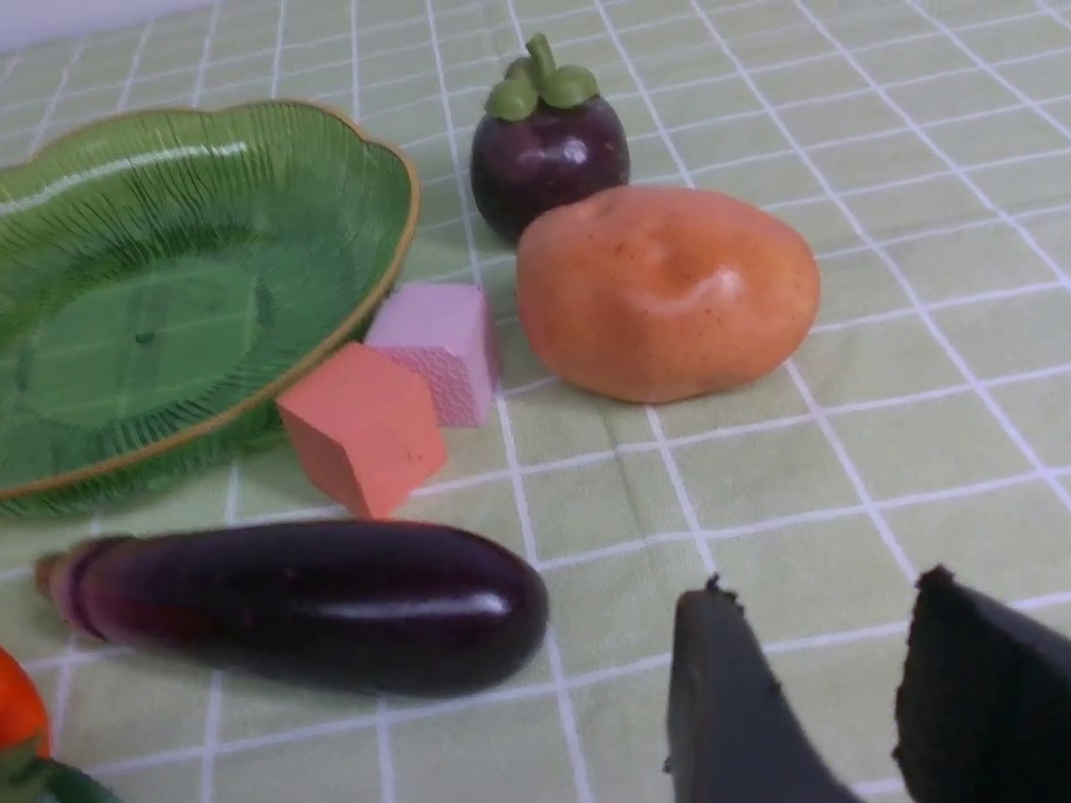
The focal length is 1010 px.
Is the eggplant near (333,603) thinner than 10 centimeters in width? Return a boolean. True
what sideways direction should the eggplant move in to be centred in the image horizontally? Right.
